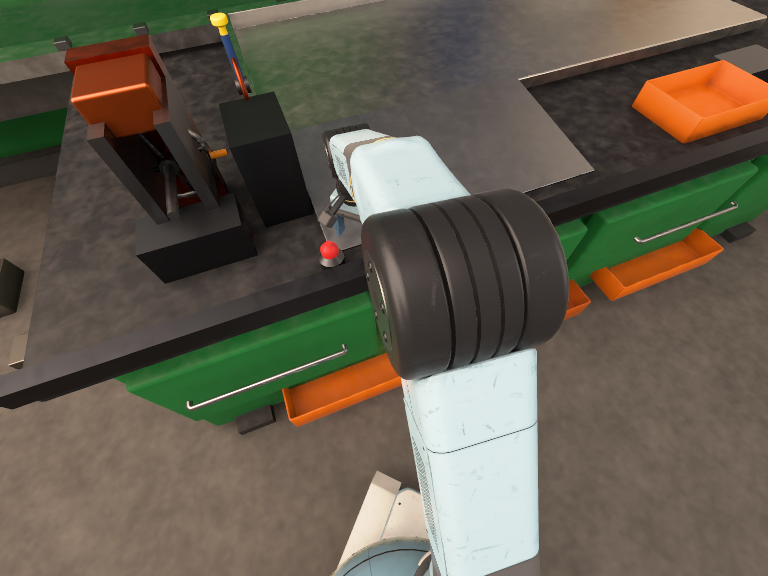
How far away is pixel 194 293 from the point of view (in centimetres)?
87.9

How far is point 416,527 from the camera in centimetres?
115.4

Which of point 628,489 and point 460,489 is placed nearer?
point 460,489

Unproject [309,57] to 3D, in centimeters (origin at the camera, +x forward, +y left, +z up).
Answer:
(138.7, 29.7, 91.8)

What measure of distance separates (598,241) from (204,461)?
1.776 metres

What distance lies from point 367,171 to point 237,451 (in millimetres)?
1555

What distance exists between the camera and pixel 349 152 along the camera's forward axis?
0.369 m

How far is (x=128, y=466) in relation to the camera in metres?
1.462

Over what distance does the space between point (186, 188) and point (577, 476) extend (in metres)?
1.748

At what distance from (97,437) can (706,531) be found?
97.67 inches

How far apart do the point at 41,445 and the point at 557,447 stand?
2.218m

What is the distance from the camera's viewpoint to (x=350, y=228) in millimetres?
961

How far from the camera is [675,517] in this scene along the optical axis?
1.323 meters

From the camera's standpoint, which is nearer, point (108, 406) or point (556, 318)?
point (556, 318)

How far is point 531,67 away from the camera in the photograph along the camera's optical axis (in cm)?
130.5

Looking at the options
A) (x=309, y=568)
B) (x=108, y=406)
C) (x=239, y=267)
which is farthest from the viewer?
(x=108, y=406)

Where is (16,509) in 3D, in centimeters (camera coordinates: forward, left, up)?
(138.9, 146.6, -88.4)

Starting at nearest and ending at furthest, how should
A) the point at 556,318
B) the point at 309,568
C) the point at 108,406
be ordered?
the point at 556,318 < the point at 309,568 < the point at 108,406

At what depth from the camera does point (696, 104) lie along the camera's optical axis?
124.3 cm

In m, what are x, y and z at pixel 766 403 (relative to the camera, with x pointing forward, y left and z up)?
(1.534, -1.685, -0.509)

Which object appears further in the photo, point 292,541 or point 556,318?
point 292,541

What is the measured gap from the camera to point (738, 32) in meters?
1.490

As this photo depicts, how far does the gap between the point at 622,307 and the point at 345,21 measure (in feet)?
6.312
